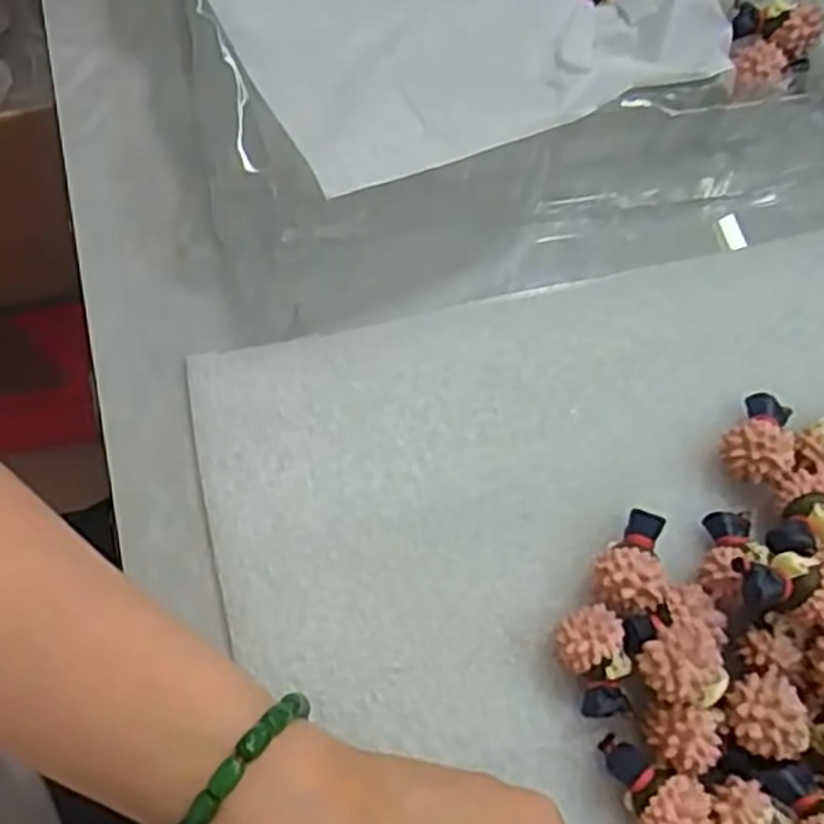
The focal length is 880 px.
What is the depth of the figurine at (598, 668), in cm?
25.1
